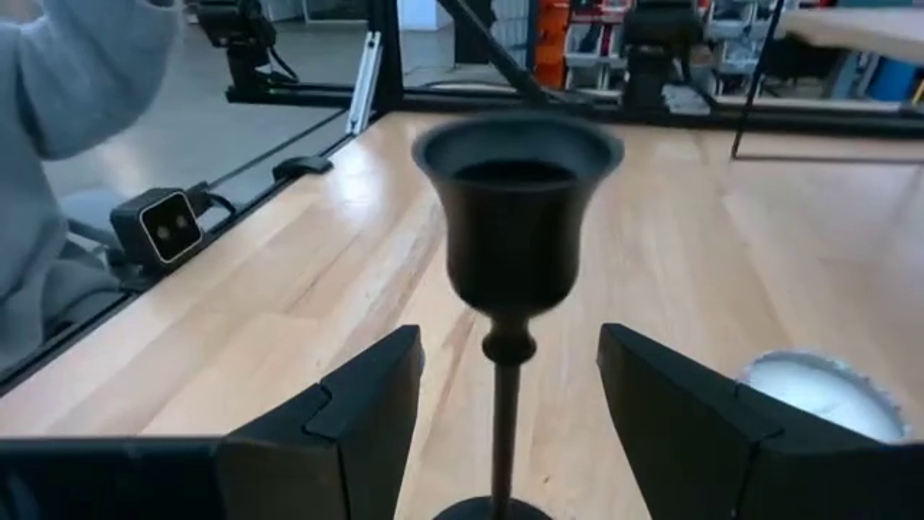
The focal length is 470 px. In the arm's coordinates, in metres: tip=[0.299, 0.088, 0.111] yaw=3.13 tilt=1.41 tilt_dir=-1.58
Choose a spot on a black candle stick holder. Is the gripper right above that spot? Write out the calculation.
Black candle stick holder: pixel (514, 165)
Going straight down, the gripper lands at: (508, 341)
Offset right in the picture ≈ 0.001 m
Offset up in the picture ≈ -0.007 m (measured in the arm's xy plane; from this camera angle, the point appears above the landing spot)
Picture right, in the arm's axes = (cos(yaw), sin(yaw)) = (cos(3.13), sin(3.13)) = (-1.000, 0.012)
Picture up, in the arm's axes = (-sin(yaw), cos(yaw)) = (-0.012, -1.000)
Move = offset right * picture right + offset up * picture up = 0.001 * (-1.000, 0.012) + (-0.007) * (-0.012, -1.000) = (-0.001, 0.007) m
Target = tip + move = (0.299, 0.088) + (-0.001, 0.007) = (0.298, 0.095) m
Distance to move = sqrt((-0.001)^2 + 0.007^2) = 0.007 m
Lined up (within 0.02 m)? 0.007 < 0.02, so yes
